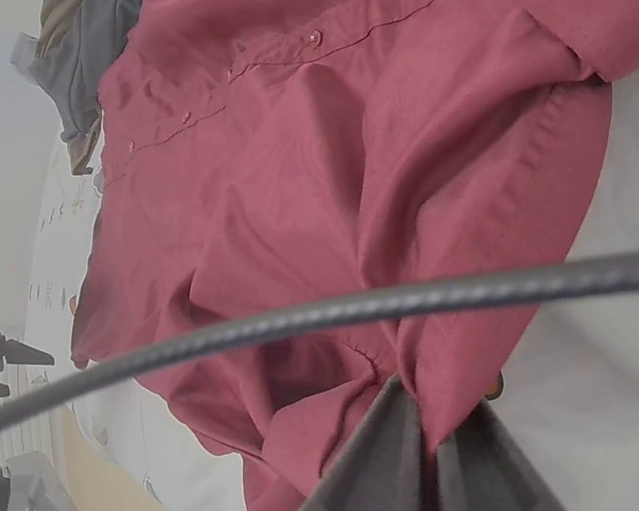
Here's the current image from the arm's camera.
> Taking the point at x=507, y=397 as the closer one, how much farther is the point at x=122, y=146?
32 cm
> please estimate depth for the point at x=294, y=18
23 cm
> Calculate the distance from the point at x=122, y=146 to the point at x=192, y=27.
23 cm
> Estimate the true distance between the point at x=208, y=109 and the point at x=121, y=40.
42 cm
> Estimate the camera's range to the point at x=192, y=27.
27 cm
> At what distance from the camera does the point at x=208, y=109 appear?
31 cm
